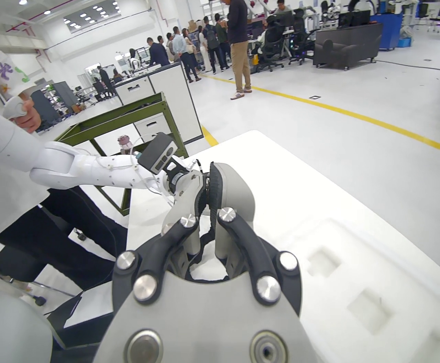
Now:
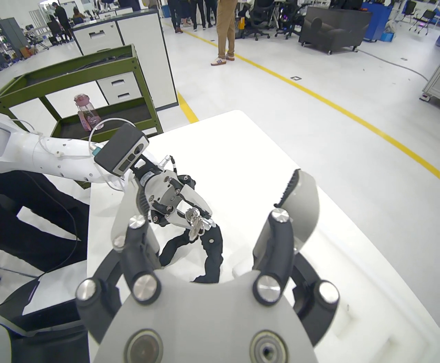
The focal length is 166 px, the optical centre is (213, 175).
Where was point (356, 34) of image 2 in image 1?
[370, 46]
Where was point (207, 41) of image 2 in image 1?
[226, 80]
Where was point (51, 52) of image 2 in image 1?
[96, 107]
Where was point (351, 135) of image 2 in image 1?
[383, 143]
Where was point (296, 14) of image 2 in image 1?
[306, 41]
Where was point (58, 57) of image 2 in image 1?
[102, 110]
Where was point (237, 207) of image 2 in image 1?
[256, 212]
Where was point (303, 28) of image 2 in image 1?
[315, 51]
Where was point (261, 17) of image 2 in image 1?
[272, 51]
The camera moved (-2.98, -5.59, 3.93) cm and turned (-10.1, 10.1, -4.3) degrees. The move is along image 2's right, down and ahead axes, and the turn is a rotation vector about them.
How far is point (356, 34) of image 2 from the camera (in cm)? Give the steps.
Same point in image 1: (370, 46)
Lens distortion: too large to triangulate
Depth ≈ 261.2 cm
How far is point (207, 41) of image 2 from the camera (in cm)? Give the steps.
Same point in image 1: (226, 80)
Lens distortion: too large to triangulate
Depth ≈ 381.0 cm
